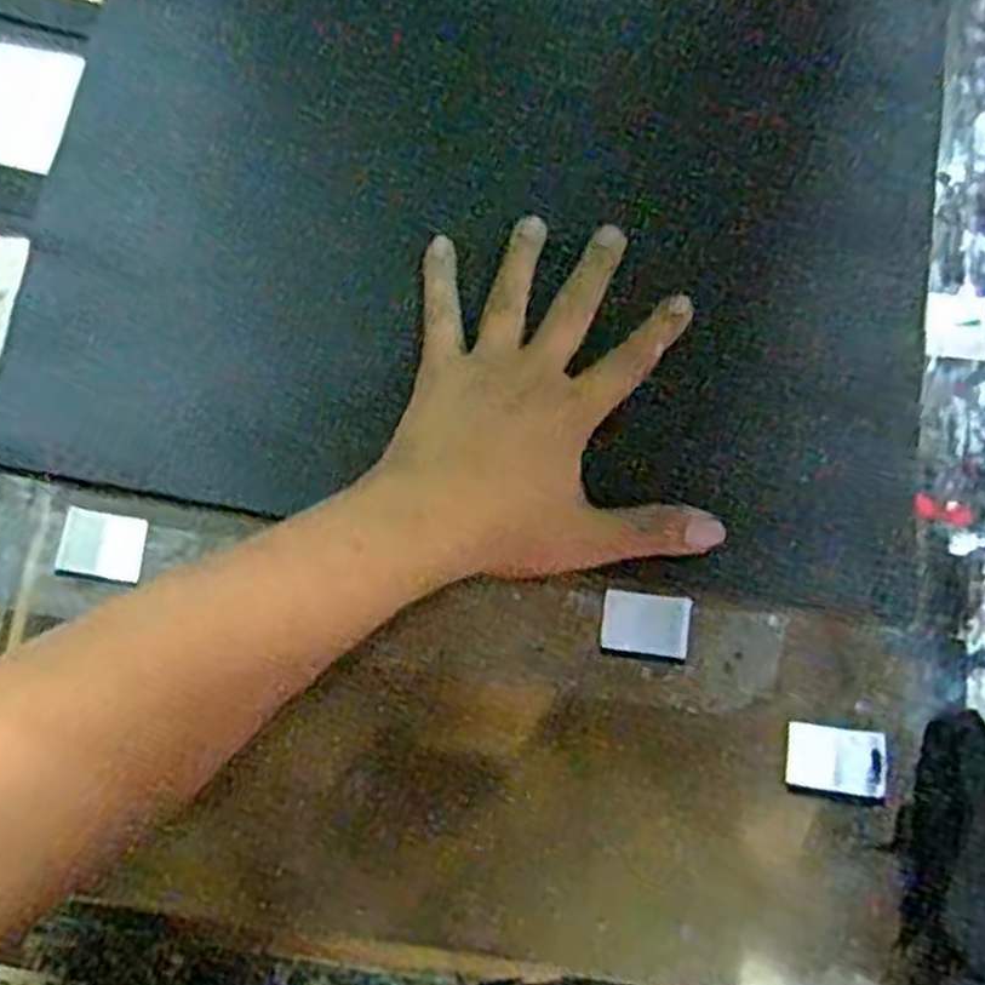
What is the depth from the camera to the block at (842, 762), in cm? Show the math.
Opposite edges: (785, 755), (887, 769)
True size parallel to the image plane ≈ 4.6 cm
Size in pixels = √((887 − 785)² + (769 − 755)²) = 103 px
Focal length ≈ 960 px
Depth = focal length × true size ÷ size in pixels = 960 × 4.6 ÷ 103 = 42.9 cm
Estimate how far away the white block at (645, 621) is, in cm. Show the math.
Opposite edges: (600, 621), (690, 632)
True size parallel to the image plane ≈ 4.1 cm
Size in pixels = √((690 − 600)² + (632 − 621)²) = 91 px
Depth = focal length × true size ÷ size in pixels = 960 × 4.1 ÷ 91 = 43.3 cm
